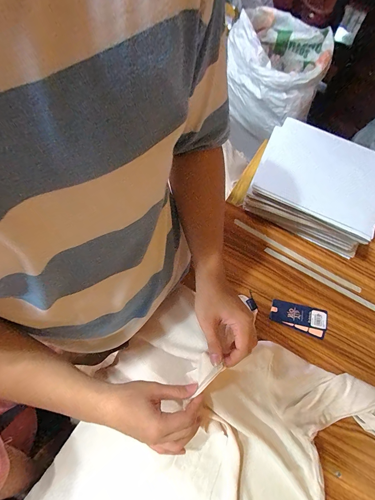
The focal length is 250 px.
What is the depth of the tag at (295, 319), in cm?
53.1
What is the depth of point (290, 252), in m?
0.573
